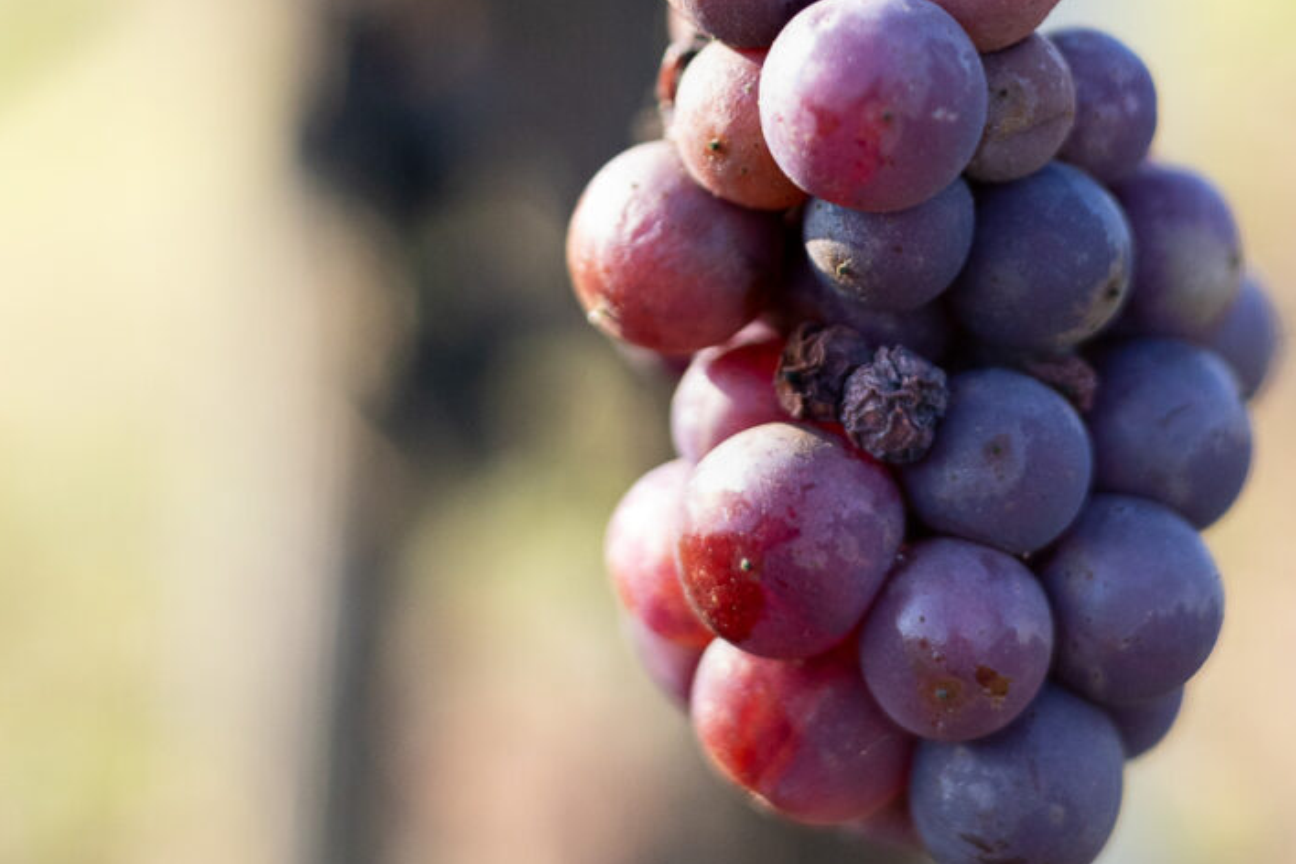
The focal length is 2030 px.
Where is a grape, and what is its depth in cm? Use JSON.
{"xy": [786, 539], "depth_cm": 12.6}
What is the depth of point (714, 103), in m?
0.129
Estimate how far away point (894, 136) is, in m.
0.117
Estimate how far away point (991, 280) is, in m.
0.131
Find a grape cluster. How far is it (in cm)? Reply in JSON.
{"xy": [919, 363], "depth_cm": 13.1}
